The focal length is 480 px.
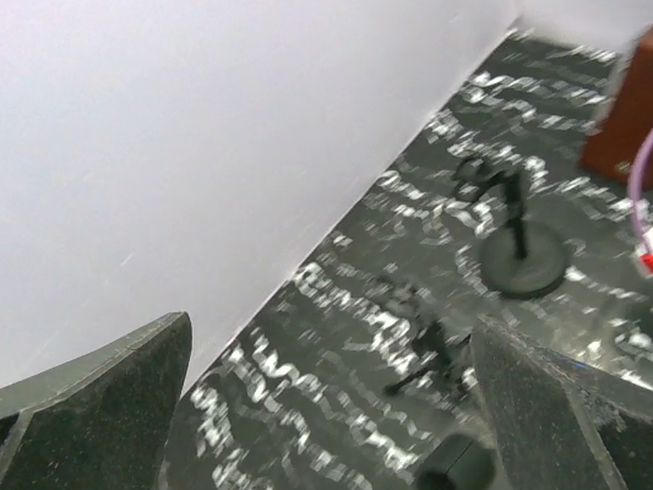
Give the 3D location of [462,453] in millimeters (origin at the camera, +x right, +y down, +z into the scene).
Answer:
(92, 141, 315)

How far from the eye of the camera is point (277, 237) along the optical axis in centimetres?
72.7

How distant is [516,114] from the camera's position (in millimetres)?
786

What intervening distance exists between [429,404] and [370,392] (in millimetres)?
79

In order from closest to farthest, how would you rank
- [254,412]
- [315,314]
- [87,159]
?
[87,159] < [254,412] < [315,314]

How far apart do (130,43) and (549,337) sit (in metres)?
0.571

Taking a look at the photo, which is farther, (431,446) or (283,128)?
(283,128)

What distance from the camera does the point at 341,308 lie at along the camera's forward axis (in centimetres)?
70.8

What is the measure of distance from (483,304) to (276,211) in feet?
1.042

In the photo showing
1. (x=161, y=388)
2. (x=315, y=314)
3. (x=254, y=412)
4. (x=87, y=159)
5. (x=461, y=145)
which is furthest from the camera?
(x=461, y=145)

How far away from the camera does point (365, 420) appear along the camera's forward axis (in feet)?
1.983

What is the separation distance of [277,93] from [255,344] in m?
0.363

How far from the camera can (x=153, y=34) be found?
49.6cm

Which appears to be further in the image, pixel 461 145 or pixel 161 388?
pixel 461 145

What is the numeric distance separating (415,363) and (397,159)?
36.3 cm

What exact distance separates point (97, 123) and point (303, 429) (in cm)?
44.1

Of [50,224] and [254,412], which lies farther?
[254,412]

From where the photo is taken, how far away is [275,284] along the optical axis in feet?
2.502

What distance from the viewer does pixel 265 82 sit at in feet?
1.989

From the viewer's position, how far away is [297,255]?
76.9 centimetres

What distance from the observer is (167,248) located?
60.8 cm

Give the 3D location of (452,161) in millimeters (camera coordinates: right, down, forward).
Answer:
(205, -135, 780)

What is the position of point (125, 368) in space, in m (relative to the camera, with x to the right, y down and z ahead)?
(-0.044, 0.027, 0.104)
